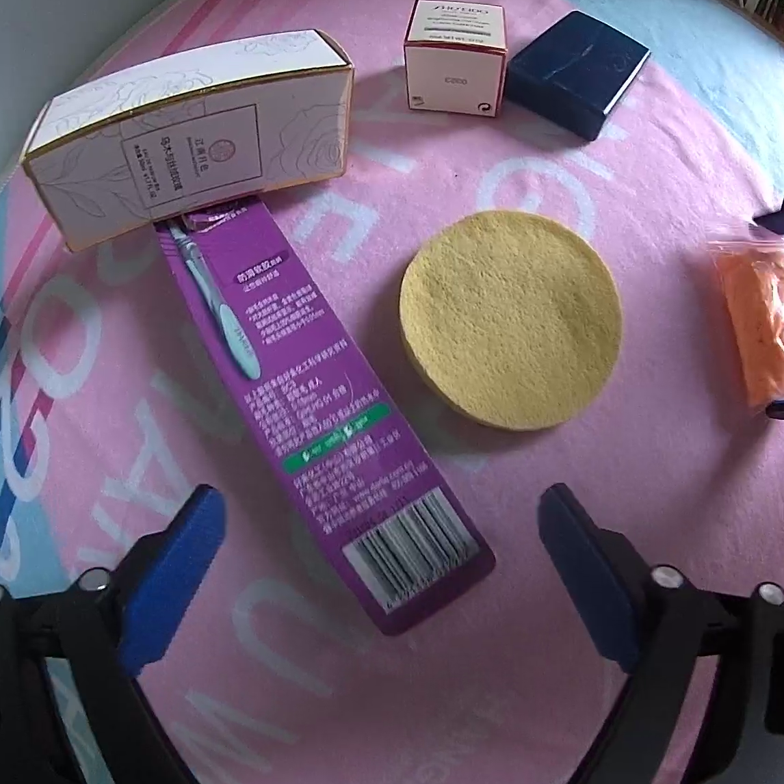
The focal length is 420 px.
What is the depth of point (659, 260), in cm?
13.6
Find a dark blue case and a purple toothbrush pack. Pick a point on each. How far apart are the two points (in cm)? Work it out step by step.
Dark blue case: at (577, 72), depth ≈ 13.6 cm
Purple toothbrush pack: at (314, 408), depth ≈ 12.6 cm
Gap in the image plane ≈ 18.1 cm
Depth gap = 13.6 - 12.6 = 1.0 cm
Straight-line distance = sqrt(gap in the image plane^2 + depth gap^2) = sqrt(18.1^2 + 1.0^2) = 18.1 cm
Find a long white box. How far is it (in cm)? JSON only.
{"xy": [191, 141], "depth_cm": 10.9}
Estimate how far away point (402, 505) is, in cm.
12.0
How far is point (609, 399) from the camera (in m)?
0.129
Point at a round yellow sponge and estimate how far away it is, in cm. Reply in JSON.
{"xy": [512, 319], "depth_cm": 12.7}
